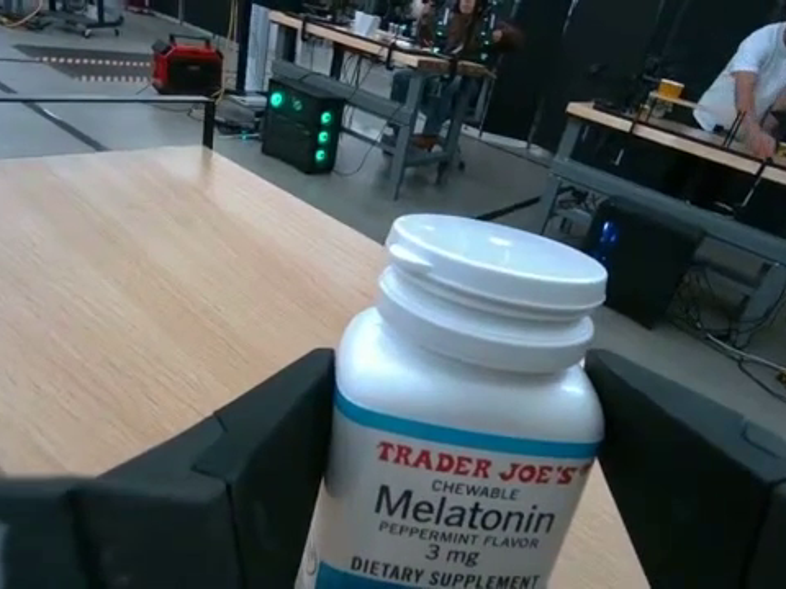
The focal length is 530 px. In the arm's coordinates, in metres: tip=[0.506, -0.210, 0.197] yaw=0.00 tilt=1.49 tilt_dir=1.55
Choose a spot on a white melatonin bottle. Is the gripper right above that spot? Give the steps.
White melatonin bottle: pixel (462, 429)
Spot straight below the gripper: (459, 385)
Gap right in the image ≈ -0.003 m
Gap up in the image ≈ -0.022 m
Image right, in the arm's axes = (cos(yaw), sin(yaw)) = (cos(0.00), sin(0.00)) = (1.000, 0.000)
Image up, in the arm's axes = (-sin(yaw), cos(yaw)) = (0.000, 1.000)
Move = gap right × image right + gap up × image up = -0.003 × (1.000, 0.000) + (-0.022) × (0.000, 1.000) = (-0.003, -0.022) m
Goal = tip + move = (0.506, -0.210) + (-0.003, -0.022) = (0.503, -0.232) m
Distance to move = √((-0.003)² + (-0.022)²) = 0.022 m
Lined up (within 0.02 m)? 0.022 ≥ 0.02, so no
